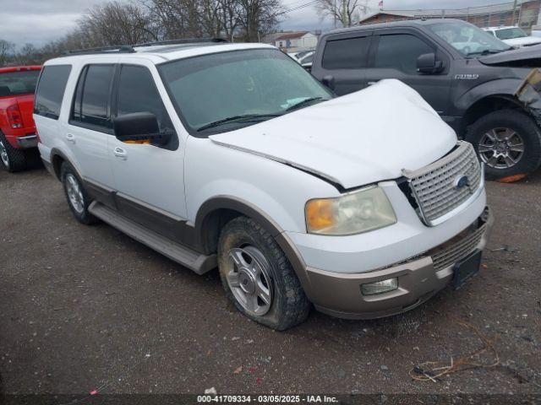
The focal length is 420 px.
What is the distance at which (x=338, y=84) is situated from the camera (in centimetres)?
656

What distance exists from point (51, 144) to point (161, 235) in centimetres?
234

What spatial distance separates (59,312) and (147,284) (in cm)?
70

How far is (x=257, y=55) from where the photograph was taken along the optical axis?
12.3 feet

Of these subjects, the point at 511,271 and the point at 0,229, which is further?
the point at 0,229

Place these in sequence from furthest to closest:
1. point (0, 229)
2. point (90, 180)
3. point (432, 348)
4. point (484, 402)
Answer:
1. point (0, 229)
2. point (90, 180)
3. point (432, 348)
4. point (484, 402)

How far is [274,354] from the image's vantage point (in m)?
2.69

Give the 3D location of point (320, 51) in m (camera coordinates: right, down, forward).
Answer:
(0.82, -2.46, 6.88)

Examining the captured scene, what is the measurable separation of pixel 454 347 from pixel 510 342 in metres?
0.34

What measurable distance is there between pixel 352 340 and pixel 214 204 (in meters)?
1.26

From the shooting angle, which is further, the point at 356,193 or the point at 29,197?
the point at 29,197

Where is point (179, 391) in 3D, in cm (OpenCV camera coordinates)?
(-53, 111, 247)

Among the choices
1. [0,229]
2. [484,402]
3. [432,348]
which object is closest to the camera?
[484,402]

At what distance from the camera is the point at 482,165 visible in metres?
3.07

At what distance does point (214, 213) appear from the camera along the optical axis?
2949 mm

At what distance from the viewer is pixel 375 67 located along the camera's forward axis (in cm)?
618

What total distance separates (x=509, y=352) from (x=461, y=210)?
2.87 ft

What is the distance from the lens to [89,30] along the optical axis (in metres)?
47.0

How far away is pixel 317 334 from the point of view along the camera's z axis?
9.26ft

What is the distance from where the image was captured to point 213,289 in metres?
3.50

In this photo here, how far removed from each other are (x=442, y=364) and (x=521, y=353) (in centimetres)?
47

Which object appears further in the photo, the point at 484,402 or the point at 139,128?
the point at 139,128

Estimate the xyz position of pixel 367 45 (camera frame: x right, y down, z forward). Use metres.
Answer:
(1.43, -2.34, 6.29)
